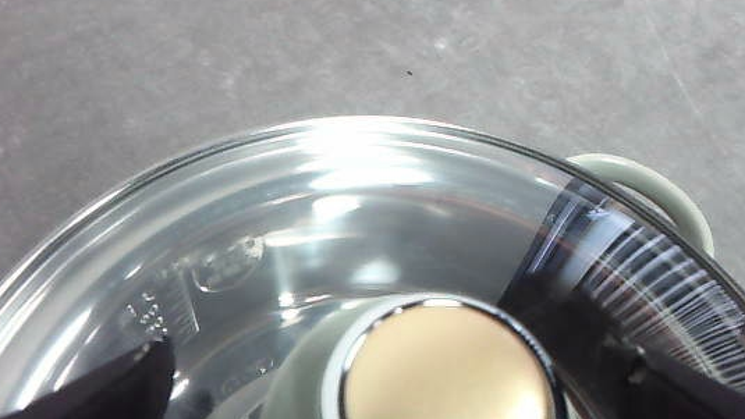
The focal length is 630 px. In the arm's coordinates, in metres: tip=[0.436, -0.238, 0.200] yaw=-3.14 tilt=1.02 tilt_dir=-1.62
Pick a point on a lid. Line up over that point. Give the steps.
Lid: pixel (229, 248)
Where the gripper would land: (388, 352)
Error right in the picture ≈ -0.049 m
Error up in the picture ≈ 0.062 m
Picture right, in the arm's axes = (cos(yaw), sin(yaw)) = (cos(-3.14), sin(-3.14)) = (-1.000, -0.002)
Picture up, in the arm's axes = (-sin(yaw), cos(yaw)) = (0.002, -1.000)
Move = error right × picture right + error up × picture up = -0.049 × (-1.000, -0.002) + 0.062 × (0.002, -1.000) = (0.049, -0.062) m
New position = tip + move = (0.436, -0.238) + (0.049, -0.062) = (0.485, -0.300) m
Distance to move = √(0.049² + (-0.062)²) = 0.079 m
Lined up to begin with (within 0.02 m)? 0.079 ≥ 0.02, so no
